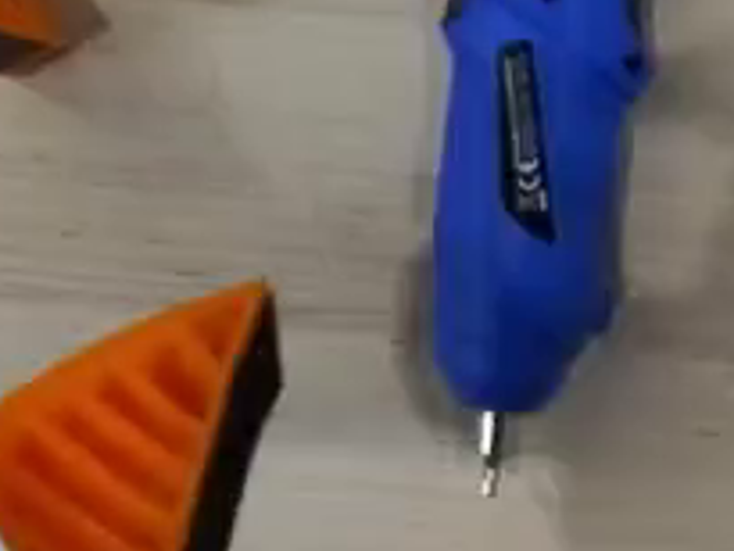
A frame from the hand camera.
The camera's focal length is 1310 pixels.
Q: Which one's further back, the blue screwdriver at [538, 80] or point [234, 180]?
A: Point [234, 180]
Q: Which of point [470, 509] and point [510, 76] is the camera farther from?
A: Point [470, 509]
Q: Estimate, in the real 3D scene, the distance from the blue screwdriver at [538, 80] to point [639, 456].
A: 11.6 centimetres
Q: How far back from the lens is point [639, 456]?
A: 37.3 centimetres
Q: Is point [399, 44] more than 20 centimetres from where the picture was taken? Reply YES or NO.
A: YES
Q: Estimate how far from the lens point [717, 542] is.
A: 37.1 centimetres
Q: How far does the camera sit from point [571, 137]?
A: 33.0 centimetres
